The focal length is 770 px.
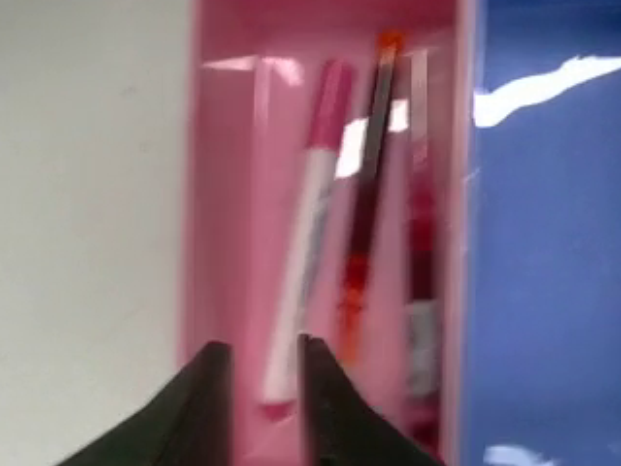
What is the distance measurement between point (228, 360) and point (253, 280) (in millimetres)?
128

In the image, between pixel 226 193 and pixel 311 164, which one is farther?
pixel 311 164

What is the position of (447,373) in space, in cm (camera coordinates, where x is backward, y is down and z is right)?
(-18.8, 3.5, 3.4)

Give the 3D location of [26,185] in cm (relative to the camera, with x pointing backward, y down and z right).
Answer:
(-28.7, -1.8, -10.7)

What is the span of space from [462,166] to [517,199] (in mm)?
70

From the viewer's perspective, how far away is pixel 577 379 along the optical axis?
0.247m

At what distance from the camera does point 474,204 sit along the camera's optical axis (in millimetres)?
254

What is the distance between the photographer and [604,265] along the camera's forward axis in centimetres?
24.7

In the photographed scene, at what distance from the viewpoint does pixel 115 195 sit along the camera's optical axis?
281 mm

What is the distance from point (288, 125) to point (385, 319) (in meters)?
0.073

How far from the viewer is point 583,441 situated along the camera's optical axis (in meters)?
0.246

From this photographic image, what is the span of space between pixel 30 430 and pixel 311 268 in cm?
12.5

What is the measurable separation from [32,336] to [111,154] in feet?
0.245

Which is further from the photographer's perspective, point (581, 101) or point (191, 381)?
point (581, 101)

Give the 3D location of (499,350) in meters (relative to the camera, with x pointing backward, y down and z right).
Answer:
(-0.251, 0.038, 0.062)

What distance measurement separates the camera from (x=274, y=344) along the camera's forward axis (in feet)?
0.852

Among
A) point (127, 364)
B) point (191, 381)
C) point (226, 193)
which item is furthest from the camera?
point (127, 364)

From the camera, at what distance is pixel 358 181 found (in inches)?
10.12

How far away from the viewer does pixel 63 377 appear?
28.1 centimetres

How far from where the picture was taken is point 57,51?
0.942ft

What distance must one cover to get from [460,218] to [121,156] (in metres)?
0.143

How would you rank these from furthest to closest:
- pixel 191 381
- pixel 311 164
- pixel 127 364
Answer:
pixel 127 364
pixel 311 164
pixel 191 381

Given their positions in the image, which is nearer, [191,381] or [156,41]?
[191,381]
